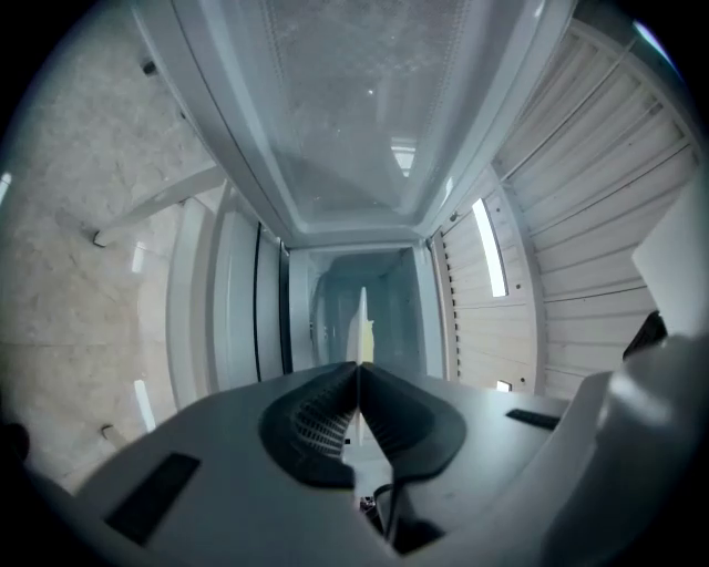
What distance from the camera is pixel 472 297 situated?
2.285m

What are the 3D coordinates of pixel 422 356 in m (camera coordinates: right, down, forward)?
(0.095, 0.106, 0.215)

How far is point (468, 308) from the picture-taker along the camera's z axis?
2392 millimetres

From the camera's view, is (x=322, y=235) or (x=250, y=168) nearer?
(x=250, y=168)

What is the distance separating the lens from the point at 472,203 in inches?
81.91

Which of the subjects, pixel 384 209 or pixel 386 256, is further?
pixel 386 256

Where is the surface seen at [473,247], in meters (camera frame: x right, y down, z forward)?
(1.800, -0.513, 2.203)

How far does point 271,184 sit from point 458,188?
0.172 metres

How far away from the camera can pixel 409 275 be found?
255mm

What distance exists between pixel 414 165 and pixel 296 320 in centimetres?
23.0

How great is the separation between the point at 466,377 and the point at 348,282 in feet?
10.073

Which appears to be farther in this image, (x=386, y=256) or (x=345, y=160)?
(x=386, y=256)

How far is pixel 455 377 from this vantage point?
257.0 centimetres

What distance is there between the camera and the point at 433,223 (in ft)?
0.609

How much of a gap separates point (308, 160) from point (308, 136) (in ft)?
0.071

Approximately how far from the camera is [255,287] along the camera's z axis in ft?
0.652

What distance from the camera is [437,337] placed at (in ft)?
0.719

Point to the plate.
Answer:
[362,327]
